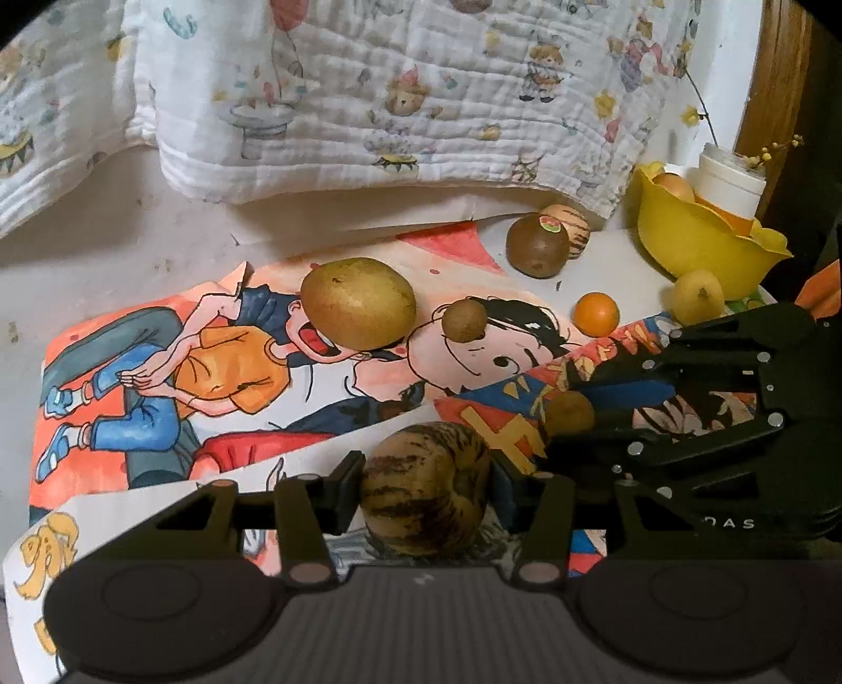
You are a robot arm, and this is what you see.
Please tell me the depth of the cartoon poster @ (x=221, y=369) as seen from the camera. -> approximately 8.2 inches
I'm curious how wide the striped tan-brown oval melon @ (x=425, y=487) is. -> approximately 1.8 inches
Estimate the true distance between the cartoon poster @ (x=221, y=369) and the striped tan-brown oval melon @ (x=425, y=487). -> approximately 6.0 inches
